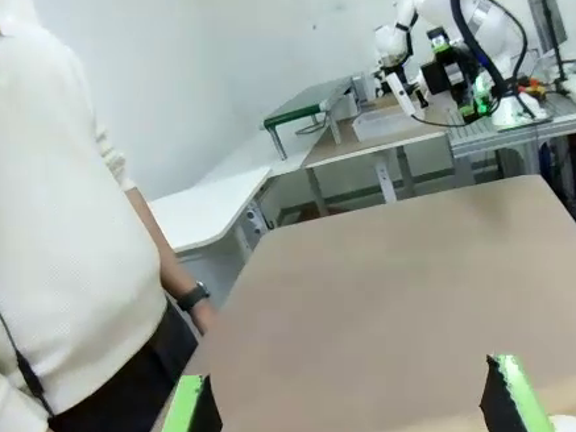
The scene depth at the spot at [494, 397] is 0.118 m.
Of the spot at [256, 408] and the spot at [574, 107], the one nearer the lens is the spot at [256, 408].
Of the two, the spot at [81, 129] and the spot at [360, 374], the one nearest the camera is the spot at [360, 374].
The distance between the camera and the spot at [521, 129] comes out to 1.789 m.
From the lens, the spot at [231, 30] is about 3.276 m away.
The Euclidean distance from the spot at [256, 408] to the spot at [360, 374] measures 0.127 m.
